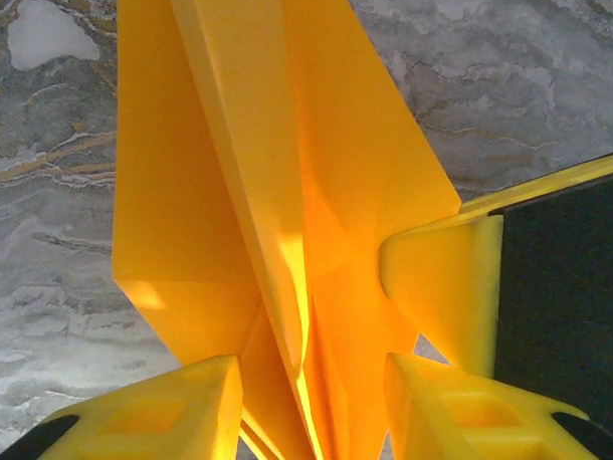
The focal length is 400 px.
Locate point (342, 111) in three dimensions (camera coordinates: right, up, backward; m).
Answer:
(0.011, 0.036, -0.120)

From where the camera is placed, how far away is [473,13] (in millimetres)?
140

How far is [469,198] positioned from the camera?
145 millimetres

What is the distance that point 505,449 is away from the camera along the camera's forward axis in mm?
58

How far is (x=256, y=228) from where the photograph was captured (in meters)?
0.087

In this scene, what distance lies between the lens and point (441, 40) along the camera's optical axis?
0.451ft

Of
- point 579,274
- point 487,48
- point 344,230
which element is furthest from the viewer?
point 487,48

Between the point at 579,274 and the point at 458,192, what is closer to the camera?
the point at 579,274

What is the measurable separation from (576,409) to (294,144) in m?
0.086

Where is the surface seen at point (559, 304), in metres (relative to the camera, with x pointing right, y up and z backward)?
(0.044, -0.013, -0.068)

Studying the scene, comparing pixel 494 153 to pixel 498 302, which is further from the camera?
pixel 494 153

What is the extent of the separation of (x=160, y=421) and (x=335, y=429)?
7.1 cm

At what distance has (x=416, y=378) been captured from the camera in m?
0.076

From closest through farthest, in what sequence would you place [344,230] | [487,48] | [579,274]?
[579,274] → [344,230] → [487,48]

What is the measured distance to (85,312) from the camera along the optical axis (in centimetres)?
11.2

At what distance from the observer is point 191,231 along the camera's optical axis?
0.105m

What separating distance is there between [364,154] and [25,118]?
9.5 centimetres

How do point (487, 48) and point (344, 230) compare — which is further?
point (487, 48)

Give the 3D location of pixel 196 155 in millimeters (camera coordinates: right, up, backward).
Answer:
(-29, 20, -104)

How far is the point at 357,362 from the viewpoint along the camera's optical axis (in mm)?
124

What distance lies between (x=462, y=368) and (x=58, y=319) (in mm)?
106

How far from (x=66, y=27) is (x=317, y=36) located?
70mm

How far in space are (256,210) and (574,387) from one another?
6.9 centimetres
